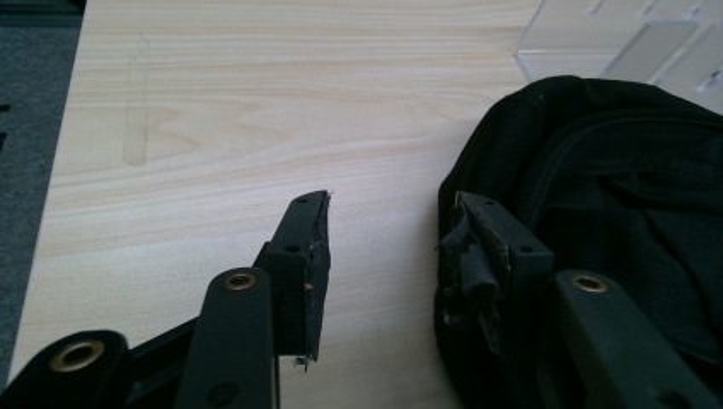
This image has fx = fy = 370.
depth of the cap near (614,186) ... 17.2 centimetres
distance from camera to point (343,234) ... 16.8 centimetres
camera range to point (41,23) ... 96.0 centimetres
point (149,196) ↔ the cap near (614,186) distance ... 21.3 centimetres
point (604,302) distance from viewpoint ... 6.2 centimetres
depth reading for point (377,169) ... 18.8 centimetres
